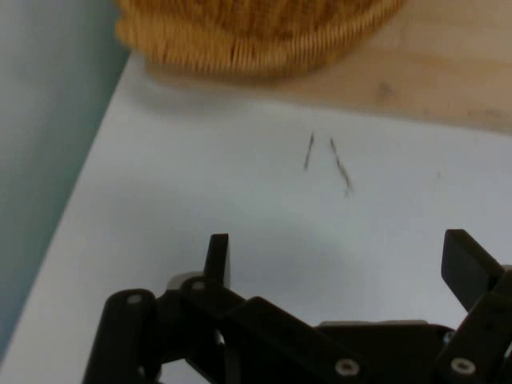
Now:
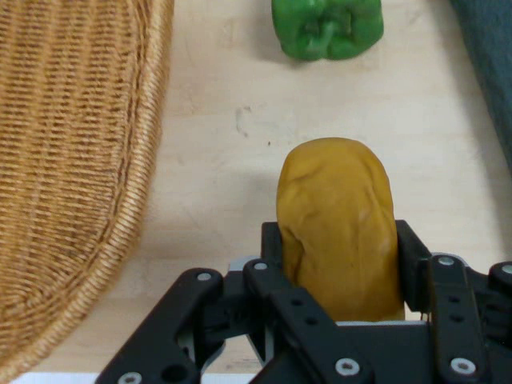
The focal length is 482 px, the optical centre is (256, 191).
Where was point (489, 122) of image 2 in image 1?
out of view
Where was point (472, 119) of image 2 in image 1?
out of view
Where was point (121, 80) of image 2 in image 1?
out of view
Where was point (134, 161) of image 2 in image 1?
out of view
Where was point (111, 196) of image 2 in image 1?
out of view
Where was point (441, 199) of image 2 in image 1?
out of view
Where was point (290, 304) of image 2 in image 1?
on the gripper
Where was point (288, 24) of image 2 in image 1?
out of view
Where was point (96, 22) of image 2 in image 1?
out of view
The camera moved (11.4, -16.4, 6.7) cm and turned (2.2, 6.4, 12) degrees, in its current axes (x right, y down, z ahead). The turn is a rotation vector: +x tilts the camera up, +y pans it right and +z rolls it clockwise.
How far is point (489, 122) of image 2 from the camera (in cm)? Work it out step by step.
Match in image 1: out of view, so can't triangulate
Depth ≈ 29.9 cm
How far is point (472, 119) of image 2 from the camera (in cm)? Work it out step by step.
Match in image 1: out of view, so can't triangulate
Depth ≈ 30.0 cm
